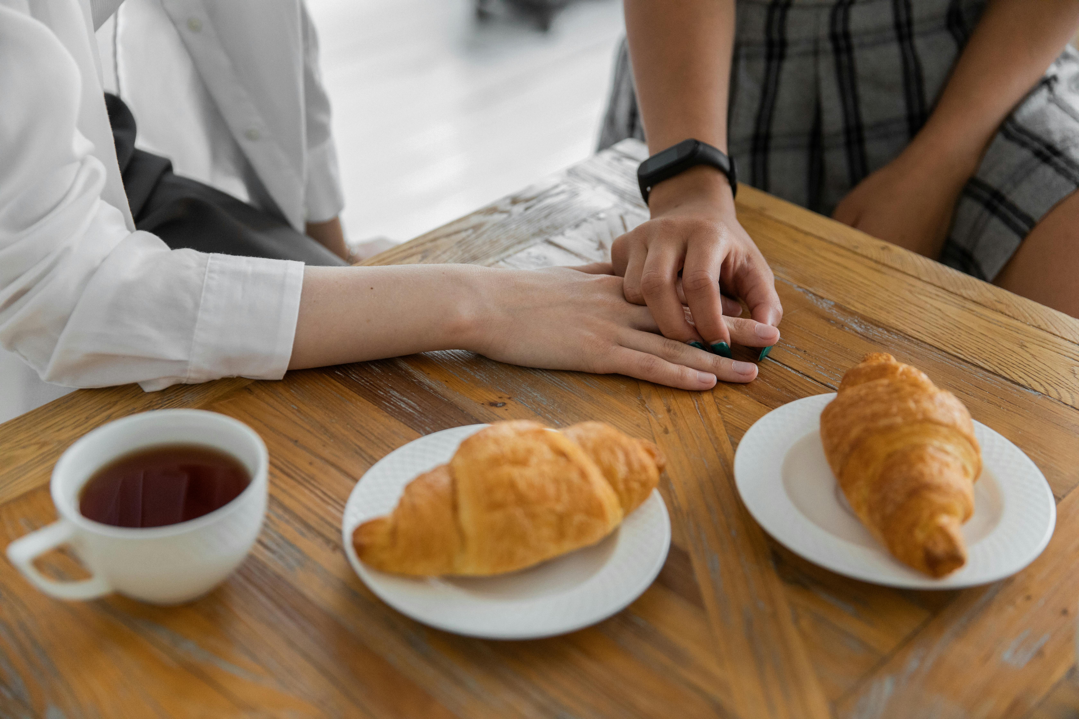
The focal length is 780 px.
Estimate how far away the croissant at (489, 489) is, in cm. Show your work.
Edges: (356, 553), (656, 447)
Actual size ≈ 18.0 cm
Apparent size = √((656 - 356)² + (553 - 447)²) = 318 px
Distance = focal length × actual size / apparent size = 780 × 18.0 / 318 = 44.2 cm
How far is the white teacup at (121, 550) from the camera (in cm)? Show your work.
Edges: (9, 545), (252, 545)
Actual size ≈ 12.9 cm
Apparent size = 252 - 9 = 243 px
Distance = focal length × actual size / apparent size = 780 × 12.9 / 243 = 41.4 cm
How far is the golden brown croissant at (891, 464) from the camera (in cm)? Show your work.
Edges: (903, 363), (904, 563)
Actual size ≈ 12.6 cm
Apparent size = √((904 - 903)² + (563 - 363)²) = 200 px
Distance = focal length × actual size / apparent size = 780 × 12.6 / 200 = 49.1 cm
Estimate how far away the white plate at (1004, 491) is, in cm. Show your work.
Edges: (734, 463), (1055, 525)
Actual size ≈ 21.4 cm
Apparent size = √((1055 - 734)² + (525 - 463)²) = 327 px
Distance = focal length × actual size / apparent size = 780 × 21.4 / 327 = 51.0 cm
